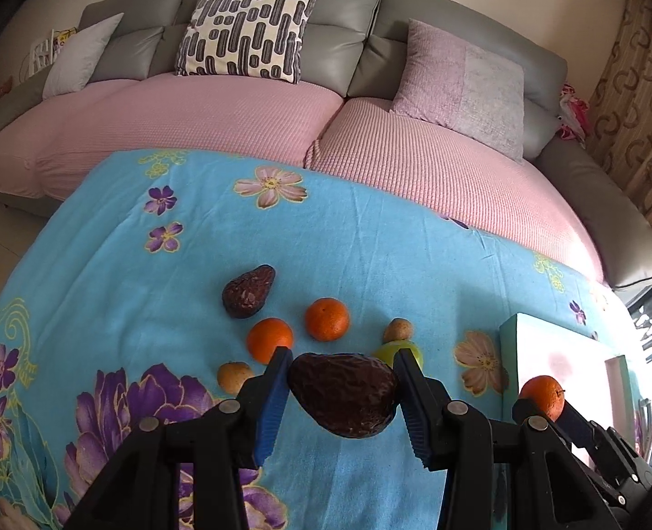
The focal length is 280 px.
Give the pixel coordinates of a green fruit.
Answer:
(388, 350)

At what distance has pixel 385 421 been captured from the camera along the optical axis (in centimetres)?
8.9

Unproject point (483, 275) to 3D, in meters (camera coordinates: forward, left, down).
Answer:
(0.310, -0.196, 0.011)

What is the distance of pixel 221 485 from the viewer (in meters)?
0.04

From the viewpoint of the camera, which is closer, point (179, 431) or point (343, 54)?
point (179, 431)

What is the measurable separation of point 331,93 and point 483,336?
79.8 centimetres

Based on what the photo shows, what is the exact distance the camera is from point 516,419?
0.436 ft

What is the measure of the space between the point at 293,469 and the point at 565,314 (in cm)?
41.1

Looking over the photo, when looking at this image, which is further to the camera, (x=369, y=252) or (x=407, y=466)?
(x=369, y=252)

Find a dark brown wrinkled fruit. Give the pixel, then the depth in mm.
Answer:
[342, 399], 88 mm

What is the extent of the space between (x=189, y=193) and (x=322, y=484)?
1.053 ft

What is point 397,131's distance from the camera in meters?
0.54

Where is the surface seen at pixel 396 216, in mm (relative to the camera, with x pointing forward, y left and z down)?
(339, -88, -61)

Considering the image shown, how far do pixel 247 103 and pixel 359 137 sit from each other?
256 millimetres

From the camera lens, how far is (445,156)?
0.50 metres

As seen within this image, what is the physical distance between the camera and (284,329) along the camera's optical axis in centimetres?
19.9

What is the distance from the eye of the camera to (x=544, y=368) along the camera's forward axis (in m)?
0.23

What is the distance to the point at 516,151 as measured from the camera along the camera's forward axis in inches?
24.00

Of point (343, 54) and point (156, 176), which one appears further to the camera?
point (343, 54)
